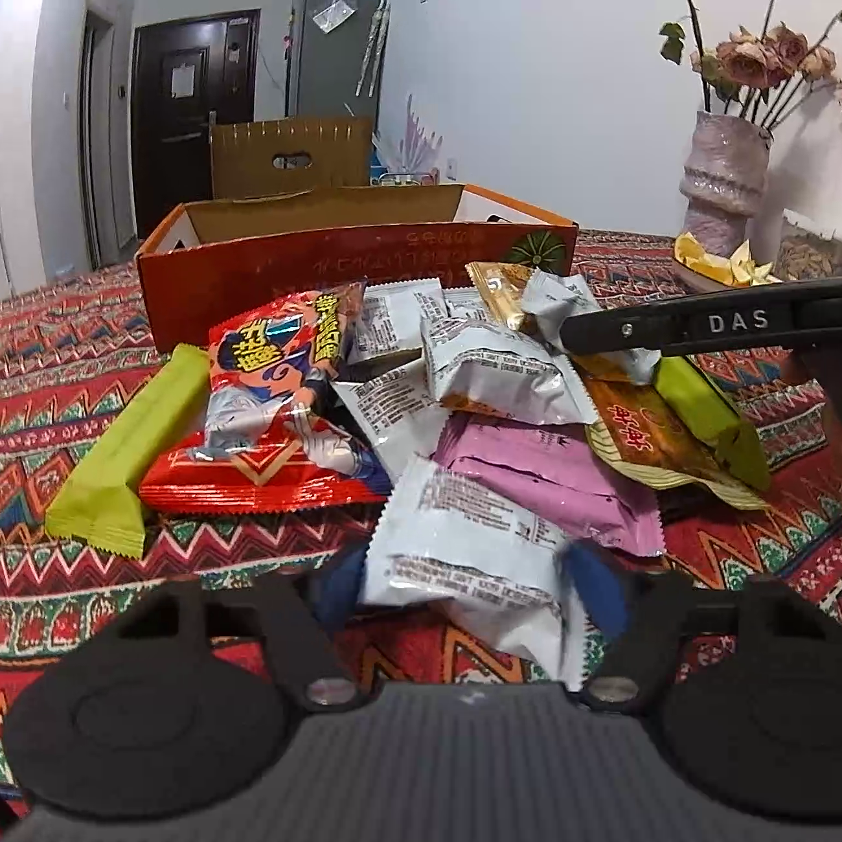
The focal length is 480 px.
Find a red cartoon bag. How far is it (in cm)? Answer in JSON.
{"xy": [273, 388], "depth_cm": 18.9}
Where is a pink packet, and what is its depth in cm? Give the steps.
Pixel: (545, 466)
Edge pixels: (452, 416), (661, 525)
Size in pixels = √((661 − 452)² + (525 − 416)²) = 236 px
Real size ≈ 9.5 cm
Depth = focal length × real size / size in pixels = 480 × 9.5 / 236 = 19.3 cm
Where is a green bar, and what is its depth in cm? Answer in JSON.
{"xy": [131, 455], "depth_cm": 16.5}
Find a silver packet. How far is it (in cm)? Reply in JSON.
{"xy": [467, 552], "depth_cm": 13.4}
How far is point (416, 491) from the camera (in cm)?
14.7
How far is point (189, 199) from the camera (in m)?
3.569
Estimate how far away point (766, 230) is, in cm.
65.9
